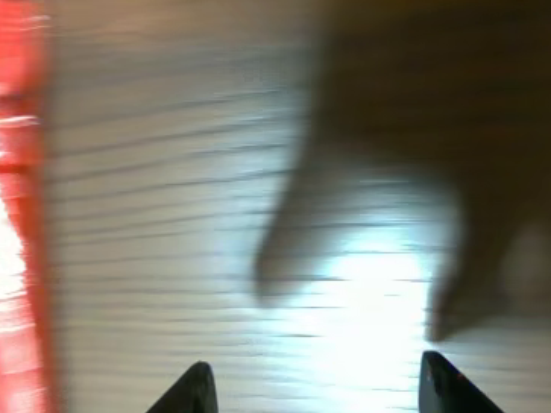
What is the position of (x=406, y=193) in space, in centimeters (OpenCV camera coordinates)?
(2.3, -0.2, 8.7)

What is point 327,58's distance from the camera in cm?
8.0

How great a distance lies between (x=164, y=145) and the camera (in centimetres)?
9.6

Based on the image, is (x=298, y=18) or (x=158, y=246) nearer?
(x=298, y=18)

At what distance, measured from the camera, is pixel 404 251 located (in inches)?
3.63

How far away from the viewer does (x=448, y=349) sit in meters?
0.10

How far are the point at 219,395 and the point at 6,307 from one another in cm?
5.7

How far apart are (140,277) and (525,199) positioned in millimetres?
82

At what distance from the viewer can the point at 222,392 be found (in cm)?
12.4

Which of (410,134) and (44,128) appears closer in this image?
(410,134)

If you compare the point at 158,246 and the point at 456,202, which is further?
the point at 158,246

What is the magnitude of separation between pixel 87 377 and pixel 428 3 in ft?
0.41

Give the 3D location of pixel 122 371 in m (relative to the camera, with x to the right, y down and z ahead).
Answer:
(-0.040, 0.043, 0.131)

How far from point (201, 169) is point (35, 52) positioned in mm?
37

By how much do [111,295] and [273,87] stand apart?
6.6 cm

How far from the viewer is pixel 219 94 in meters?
0.09

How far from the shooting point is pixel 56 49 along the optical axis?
0.306ft

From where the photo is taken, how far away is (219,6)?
0.08 m

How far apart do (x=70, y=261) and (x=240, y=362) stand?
1.82 inches

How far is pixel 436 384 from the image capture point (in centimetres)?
8.0

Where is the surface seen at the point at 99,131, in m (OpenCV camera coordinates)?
(-0.034, -0.015, 0.099)
